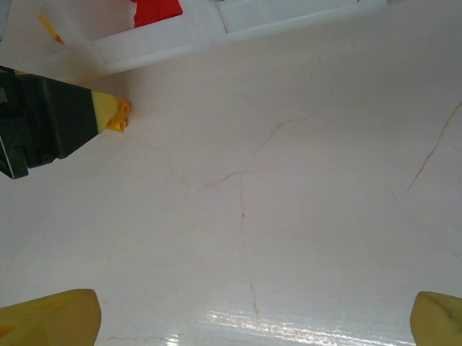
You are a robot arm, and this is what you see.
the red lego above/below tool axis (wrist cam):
9 cm up.
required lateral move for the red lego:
Left.
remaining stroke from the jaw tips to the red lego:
23 cm.
